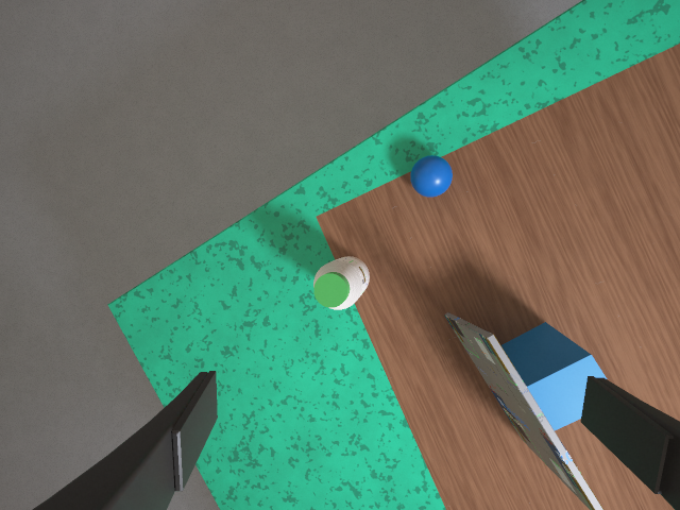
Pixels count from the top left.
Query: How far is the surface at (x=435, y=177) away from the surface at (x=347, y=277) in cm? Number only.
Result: 12.8
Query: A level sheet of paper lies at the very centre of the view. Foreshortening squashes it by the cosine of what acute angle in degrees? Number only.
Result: 11
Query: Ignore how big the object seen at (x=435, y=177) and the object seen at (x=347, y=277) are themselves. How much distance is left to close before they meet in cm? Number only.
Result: 9.3
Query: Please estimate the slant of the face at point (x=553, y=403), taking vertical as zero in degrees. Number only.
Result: 90
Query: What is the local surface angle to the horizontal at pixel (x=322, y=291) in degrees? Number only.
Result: 0
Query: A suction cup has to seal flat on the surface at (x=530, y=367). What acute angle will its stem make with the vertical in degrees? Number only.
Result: 90
